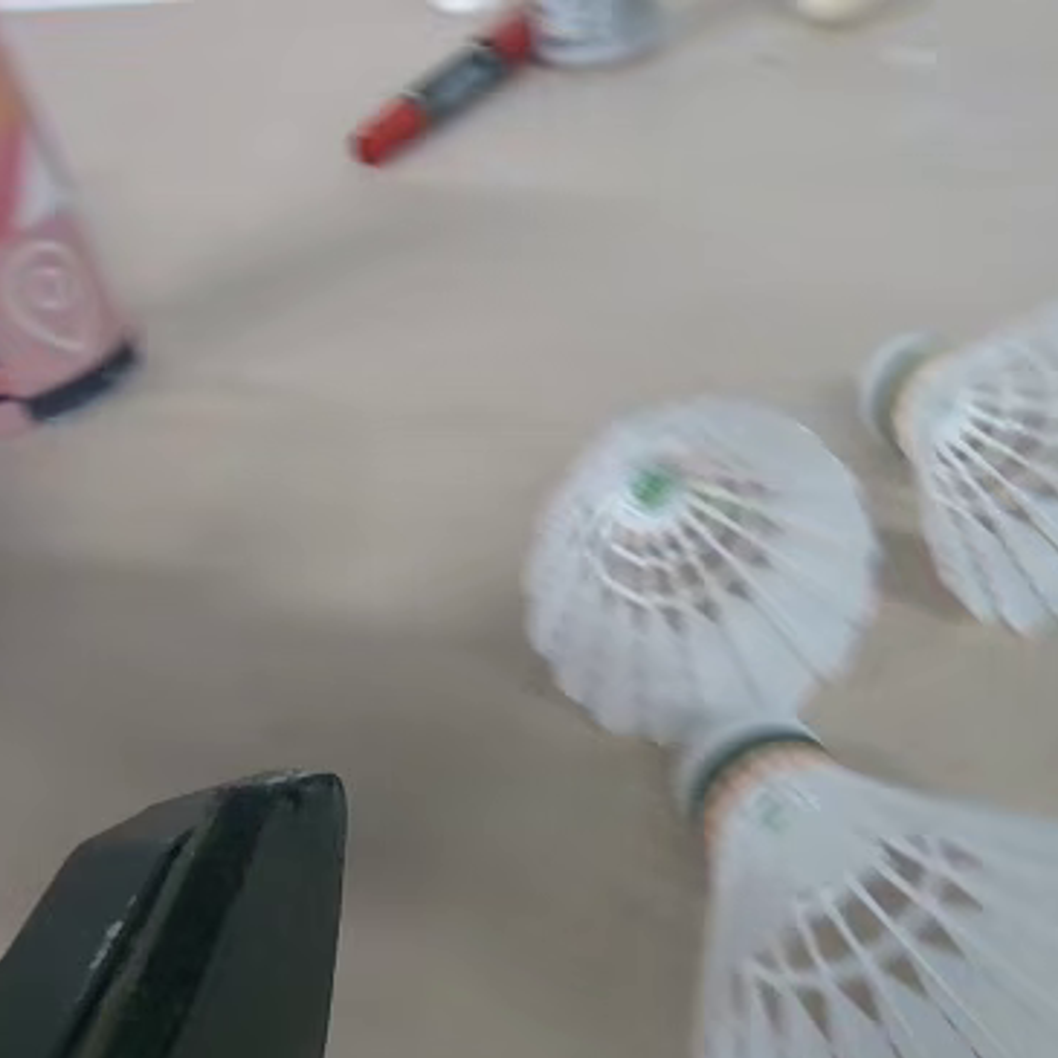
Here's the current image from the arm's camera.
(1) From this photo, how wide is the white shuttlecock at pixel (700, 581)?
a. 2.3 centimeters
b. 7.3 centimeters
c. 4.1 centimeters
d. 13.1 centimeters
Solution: b
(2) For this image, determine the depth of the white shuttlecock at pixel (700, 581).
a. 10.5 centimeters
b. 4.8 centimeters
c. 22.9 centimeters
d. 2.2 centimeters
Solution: c
